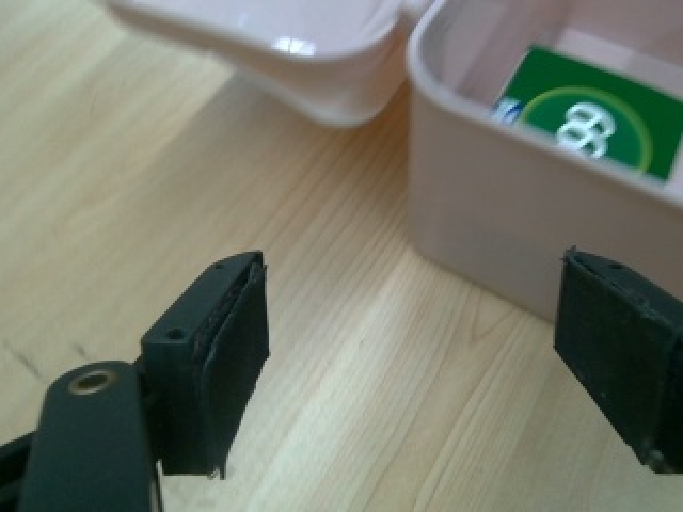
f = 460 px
Question: Which is closest to the camera between the spot at pixel (60, 259) and the spot at pixel (248, 73)?
Answer: The spot at pixel (248, 73).

Question: Looking at this photo, what's the depth of the spot at pixel (9, 370)?
Answer: Roughly 249 millimetres.

Question: what is distance of the spot at pixel (579, 308) to the camera
Answer: Roughly 91 millimetres.

Question: Estimate how far from the lens the spot at pixel (654, 48) is.
Answer: Roughly 288 millimetres.

Question: camera to the spot at pixel (276, 156) distance pls
Answer: Roughly 291 millimetres.

Question: What depth does the camera see the spot at pixel (366, 240) at?
Answer: Roughly 264 millimetres.

